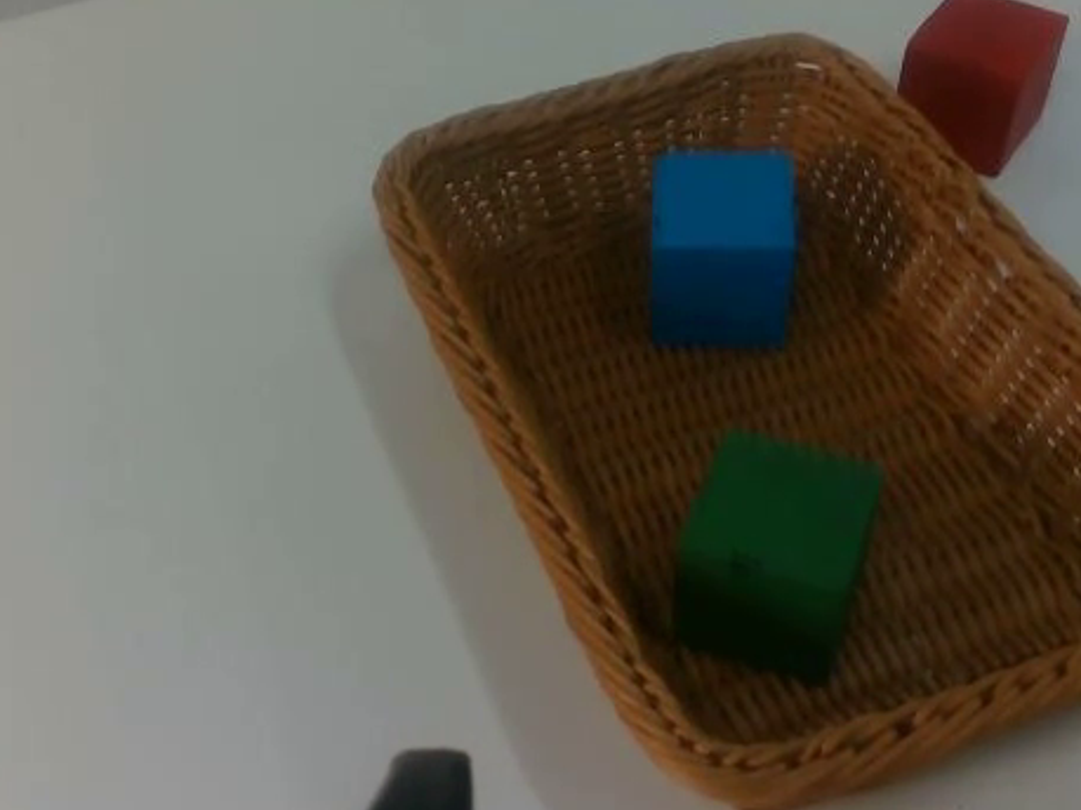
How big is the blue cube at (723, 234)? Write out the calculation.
True size ≈ 6.8 cm
Edge pixels: (723, 154), (723, 344)
Size in the image = 344 − 154 = 190 px
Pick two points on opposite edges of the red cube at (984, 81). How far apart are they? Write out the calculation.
True size ≈ 5.9 cm
Edge pixels: (906, 57), (1043, 100)
Size in the image = √((1043 − 906)² + (100 − 57)²) = 144 px
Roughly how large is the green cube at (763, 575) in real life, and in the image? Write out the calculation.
True size ≈ 6.7 cm
Edge pixels: (740, 661), (800, 445)
Size in the image = √((800 − 740)² + (661 − 445)²) = 224 px
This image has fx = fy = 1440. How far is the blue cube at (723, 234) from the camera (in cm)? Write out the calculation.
Depth = focal length × true size ÷ size in the image = 1440 × 6.8 ÷ 190 = 51.5 cm
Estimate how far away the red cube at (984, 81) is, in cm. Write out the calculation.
Depth = focal length × true size ÷ size in the image = 1440 × 5.9 ÷ 144 = 59.0 cm
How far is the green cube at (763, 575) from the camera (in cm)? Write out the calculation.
Depth = focal length × true size ÷ size in the image = 1440 × 6.7 ÷ 224 = 43.1 cm
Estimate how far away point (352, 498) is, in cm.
50.4
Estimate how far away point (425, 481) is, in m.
0.508
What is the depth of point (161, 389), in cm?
54.4
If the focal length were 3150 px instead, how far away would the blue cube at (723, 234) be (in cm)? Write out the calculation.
Depth = focal length × true size ÷ size in the image = 3150 × 6.8 ÷ 190 = 112.7 cm
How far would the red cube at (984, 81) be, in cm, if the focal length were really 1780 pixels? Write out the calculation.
Depth = focal length × true size ÷ size in the image = 1780 × 5.9 ÷ 144 = 72.9 cm
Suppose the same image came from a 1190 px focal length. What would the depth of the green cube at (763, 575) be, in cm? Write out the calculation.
Depth = focal length × true size ÷ size in the image = 1190 × 6.7 ÷ 224 = 35.6 cm
